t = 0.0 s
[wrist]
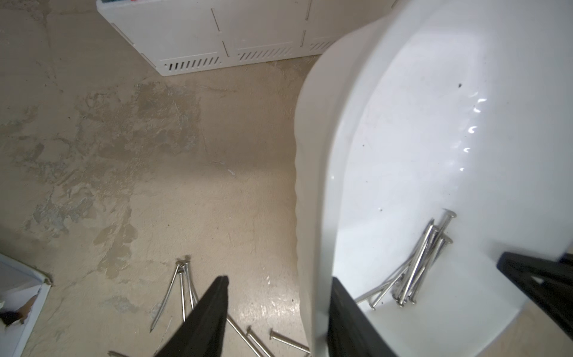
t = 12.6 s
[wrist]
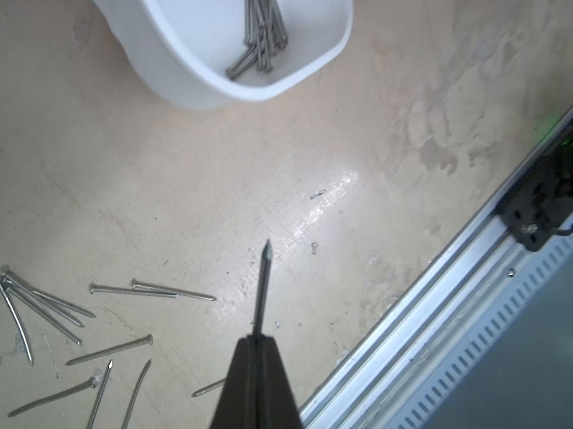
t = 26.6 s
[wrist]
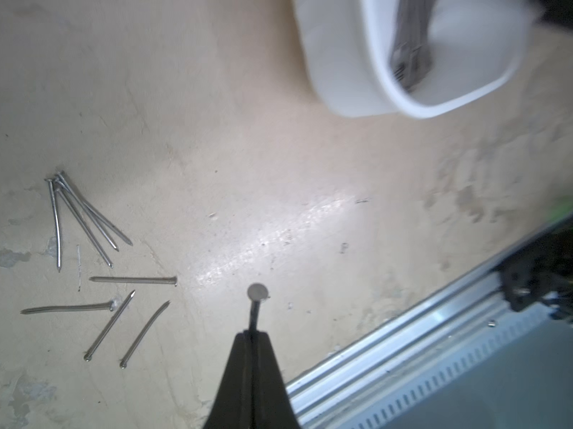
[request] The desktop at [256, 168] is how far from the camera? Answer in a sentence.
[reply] Its depth is about 20.7 cm.
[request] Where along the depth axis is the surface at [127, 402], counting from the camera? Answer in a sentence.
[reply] The camera is 22.3 cm from the surface at [127, 402].
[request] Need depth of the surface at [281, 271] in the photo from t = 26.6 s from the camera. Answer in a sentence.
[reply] The camera is 23.8 cm from the surface at [281, 271] in the photo from t = 26.6 s.
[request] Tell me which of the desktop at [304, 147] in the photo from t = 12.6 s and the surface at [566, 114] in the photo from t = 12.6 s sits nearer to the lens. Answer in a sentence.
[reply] The desktop at [304, 147] in the photo from t = 12.6 s is nearer.
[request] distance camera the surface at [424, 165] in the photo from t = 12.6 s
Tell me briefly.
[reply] Depth: 28.6 cm.
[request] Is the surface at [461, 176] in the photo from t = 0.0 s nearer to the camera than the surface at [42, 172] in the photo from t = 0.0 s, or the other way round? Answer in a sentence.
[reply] That's the surface at [461, 176] in the photo from t = 0.0 s.
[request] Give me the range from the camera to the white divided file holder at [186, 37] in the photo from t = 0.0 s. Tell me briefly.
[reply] About 18.6 cm.
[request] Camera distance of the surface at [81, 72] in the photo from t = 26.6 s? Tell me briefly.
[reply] Estimated at 15.4 cm.
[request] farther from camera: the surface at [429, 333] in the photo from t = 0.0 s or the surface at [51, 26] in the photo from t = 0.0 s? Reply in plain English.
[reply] Looks like the surface at [51, 26] in the photo from t = 0.0 s.
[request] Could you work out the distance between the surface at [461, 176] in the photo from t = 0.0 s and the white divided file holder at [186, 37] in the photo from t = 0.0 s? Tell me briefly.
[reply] Looks like 26.5 cm.
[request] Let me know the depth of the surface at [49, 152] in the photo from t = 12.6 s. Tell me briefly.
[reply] Looks like 19.5 cm.
